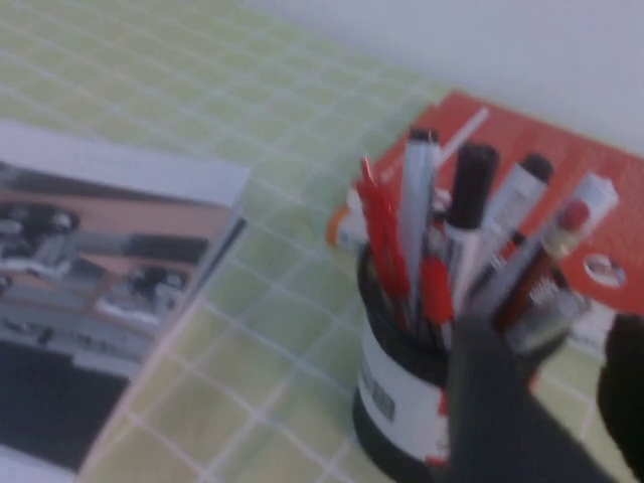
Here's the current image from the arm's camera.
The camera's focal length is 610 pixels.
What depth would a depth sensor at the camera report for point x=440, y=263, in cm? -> I'd estimate 21.0 cm.
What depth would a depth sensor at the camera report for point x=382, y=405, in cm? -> I'd estimate 28.2 cm.
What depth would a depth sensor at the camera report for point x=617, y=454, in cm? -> I'd estimate 31.5 cm.
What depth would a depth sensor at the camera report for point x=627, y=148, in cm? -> I'd estimate 53.3 cm.
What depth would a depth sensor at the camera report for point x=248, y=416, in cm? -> I'd estimate 32.1 cm.
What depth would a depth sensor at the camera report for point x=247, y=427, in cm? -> I'd estimate 31.7 cm.
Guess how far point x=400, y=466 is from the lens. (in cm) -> Depth: 29.4 cm.
